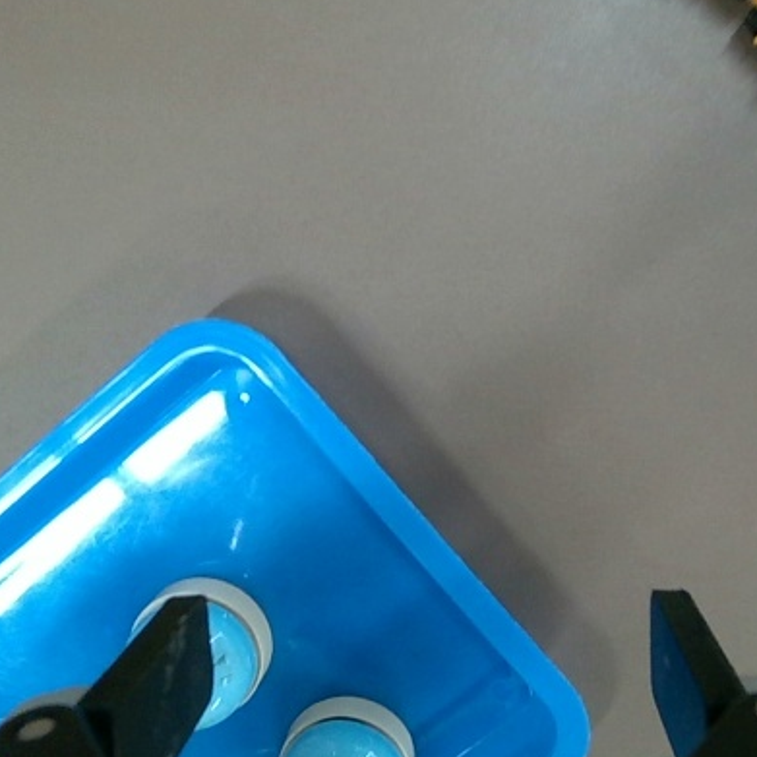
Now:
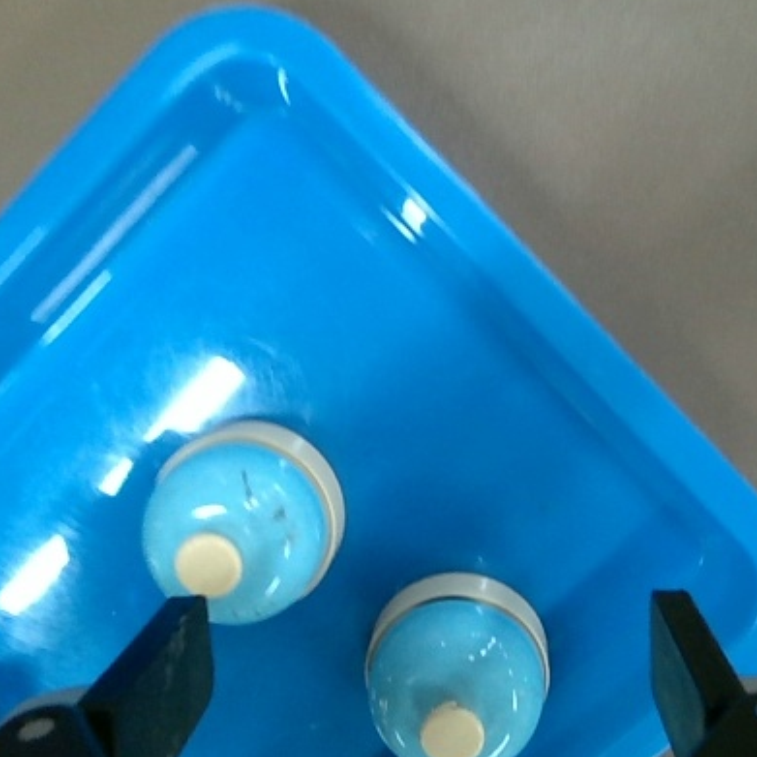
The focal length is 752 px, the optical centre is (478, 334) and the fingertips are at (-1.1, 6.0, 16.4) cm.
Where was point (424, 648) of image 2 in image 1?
[320, 755]
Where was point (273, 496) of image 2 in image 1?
[218, 643]
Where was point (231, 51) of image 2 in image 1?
[207, 349]
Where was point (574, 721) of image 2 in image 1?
out of view
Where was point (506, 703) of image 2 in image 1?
out of view
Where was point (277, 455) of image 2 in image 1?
[222, 610]
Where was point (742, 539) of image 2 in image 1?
[546, 700]
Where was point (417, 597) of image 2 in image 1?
[319, 715]
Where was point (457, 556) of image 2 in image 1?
[352, 685]
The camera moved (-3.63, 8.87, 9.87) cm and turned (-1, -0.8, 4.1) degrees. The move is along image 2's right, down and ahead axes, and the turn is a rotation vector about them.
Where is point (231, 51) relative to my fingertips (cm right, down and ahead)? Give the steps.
Match in image 1: (207, 349)
Lens distortion: small
With the camera's turn undone = (207, 349) rotated by (1, 0.8, -4.1) degrees = (220, 355)
Shift in y = 355 - 51 = 304 px
Pixels from centre = 355 - 334 = 21 px
Depth = (focal length * move down - pixels from centre * move ahead) / shift = (752 * 8.87 - 21 * 9.87) / 304 = (6670.24 - 207.27) / 304 = 6462.97 / 304 = 21.3 cm
Right of the camera = (x - centre x) * depth / focal length = (231 - 478) * 21.3 / 752 = -7.0 cm
Down from the camera = (y - centre y) * depth / focal length = (51 - 334) * 21.3 / 752 = -8.0 cm
Offset = (right, down, depth) - fingertips = (-7.0, -8.0, 21.3) - (-1.1, 6.0, 16.4) = (-5.9, -14.0, 4.9) cm
Between the fingers? no
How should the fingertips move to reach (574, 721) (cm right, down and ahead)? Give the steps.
Match in image 1: out of view, so can't triangulate
Depth: about 26.2 cm
Right of the camera = (x - centre x) * depth / focal length = (574 - 478) * 26.2 / 752 = 3.3 cm
Down from the camera = (y - centre y) * depth / focal length = (721 - 334) * 26.2 / 752 = 13.5 cm
Offset = (right, down, depth) - fingertips = (3.3, 13.5, 26.2) - (-1.1, 6.0, 16.4) = (4.4, 7.5, 9.8) cm
Between the fingers? no
